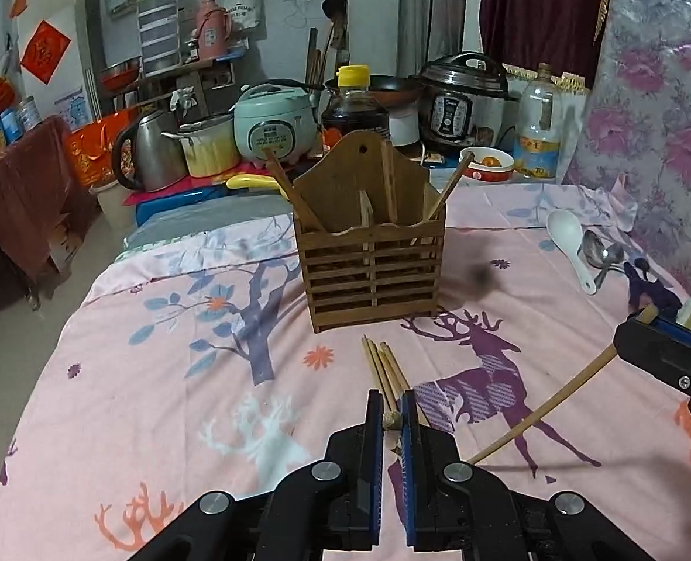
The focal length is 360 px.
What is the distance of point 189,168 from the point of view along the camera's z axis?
2.978ft

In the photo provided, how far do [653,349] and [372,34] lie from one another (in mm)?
2287

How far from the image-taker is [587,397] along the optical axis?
0.896ft

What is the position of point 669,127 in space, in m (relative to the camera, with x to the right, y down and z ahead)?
(0.554, -0.297, 0.398)

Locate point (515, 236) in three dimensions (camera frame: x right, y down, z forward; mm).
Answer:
(268, -75, 528)

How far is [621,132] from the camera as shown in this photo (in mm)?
520

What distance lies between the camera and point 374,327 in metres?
0.389

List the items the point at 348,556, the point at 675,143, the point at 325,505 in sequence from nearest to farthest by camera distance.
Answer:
the point at 325,505, the point at 348,556, the point at 675,143

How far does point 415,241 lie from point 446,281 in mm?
110

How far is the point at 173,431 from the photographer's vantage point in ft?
0.950

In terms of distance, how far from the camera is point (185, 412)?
308 mm

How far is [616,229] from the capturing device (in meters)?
0.533

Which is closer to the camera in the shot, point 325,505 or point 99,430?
point 325,505

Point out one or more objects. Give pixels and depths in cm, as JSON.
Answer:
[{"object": "cloth", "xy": [156, 381], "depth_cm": 34.2}, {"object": "holder", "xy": [372, 258], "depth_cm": 35.3}]

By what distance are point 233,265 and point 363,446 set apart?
471 mm

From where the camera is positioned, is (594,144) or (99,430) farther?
(594,144)

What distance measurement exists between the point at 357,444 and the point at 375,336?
0.290 metres

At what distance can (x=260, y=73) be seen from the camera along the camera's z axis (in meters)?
2.026
